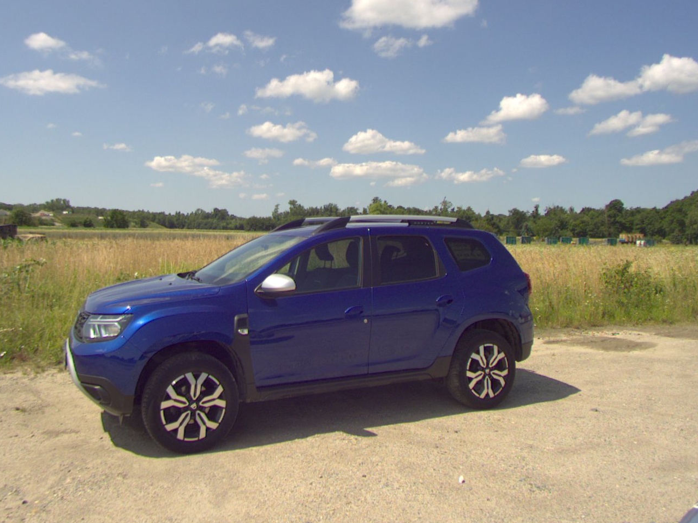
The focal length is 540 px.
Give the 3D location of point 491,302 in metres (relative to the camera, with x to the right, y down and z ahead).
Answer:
(1.24, 0.35, 5.04)

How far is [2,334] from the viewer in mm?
6142

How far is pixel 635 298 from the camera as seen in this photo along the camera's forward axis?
11577 millimetres

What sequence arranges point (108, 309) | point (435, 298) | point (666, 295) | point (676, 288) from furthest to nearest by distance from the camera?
point (676, 288) → point (666, 295) → point (435, 298) → point (108, 309)

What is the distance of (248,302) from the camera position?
4006 mm

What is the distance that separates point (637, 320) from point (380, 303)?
8.05 m

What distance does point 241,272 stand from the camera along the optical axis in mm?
4252

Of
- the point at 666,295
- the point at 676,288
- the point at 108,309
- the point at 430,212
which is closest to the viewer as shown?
the point at 108,309

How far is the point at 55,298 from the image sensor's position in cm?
810

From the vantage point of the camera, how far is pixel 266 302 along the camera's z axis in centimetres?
406

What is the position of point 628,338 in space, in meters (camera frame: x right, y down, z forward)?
(4.32, 1.15, 9.23)

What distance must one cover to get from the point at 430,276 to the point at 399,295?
39 cm

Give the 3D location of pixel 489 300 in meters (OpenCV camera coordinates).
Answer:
(1.21, 0.33, 5.02)

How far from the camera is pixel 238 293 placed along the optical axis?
13.1 ft

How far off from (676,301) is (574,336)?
420cm

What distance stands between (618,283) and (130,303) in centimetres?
1055

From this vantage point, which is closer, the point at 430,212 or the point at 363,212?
the point at 363,212

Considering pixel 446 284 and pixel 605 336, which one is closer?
pixel 446 284

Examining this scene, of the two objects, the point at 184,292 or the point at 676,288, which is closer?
the point at 184,292

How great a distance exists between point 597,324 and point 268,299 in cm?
815

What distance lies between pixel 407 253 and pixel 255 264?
8.58 ft

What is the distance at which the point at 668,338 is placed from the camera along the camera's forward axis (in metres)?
9.28

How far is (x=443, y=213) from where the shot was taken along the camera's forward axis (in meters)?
5.26
